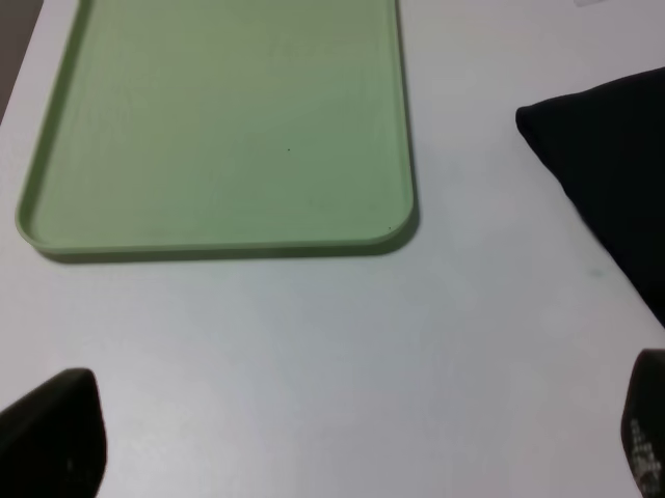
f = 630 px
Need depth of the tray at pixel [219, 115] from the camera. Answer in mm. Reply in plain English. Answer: Measured from the camera, the tray at pixel [219, 115] is 475 millimeters away.
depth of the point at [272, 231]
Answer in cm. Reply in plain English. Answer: The point at [272, 231] has a depth from the camera of 42 centimeters.
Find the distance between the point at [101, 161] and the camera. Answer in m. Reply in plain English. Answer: The camera sees the point at [101, 161] at a depth of 0.46 meters.
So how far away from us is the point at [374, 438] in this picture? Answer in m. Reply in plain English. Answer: The range from the camera to the point at [374, 438] is 0.35 meters.
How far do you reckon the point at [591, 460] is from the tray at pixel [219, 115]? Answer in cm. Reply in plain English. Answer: Measured in 3D, the distance from the point at [591, 460] to the tray at pixel [219, 115] is 34 centimeters.
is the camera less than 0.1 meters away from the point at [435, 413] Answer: No.
